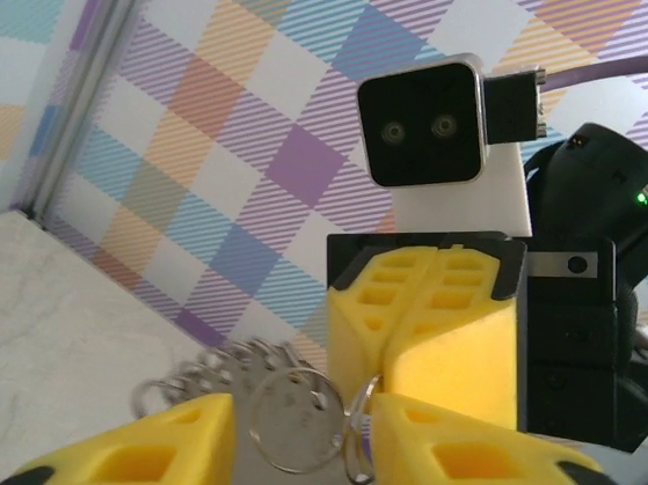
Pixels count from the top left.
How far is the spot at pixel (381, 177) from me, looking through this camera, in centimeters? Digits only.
17.2
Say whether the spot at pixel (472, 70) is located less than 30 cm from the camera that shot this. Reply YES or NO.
YES
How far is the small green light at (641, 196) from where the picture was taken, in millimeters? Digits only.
206
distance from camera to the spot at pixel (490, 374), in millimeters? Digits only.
103
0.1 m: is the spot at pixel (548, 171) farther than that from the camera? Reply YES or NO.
YES
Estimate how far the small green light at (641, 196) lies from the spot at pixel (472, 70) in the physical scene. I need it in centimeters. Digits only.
11.5
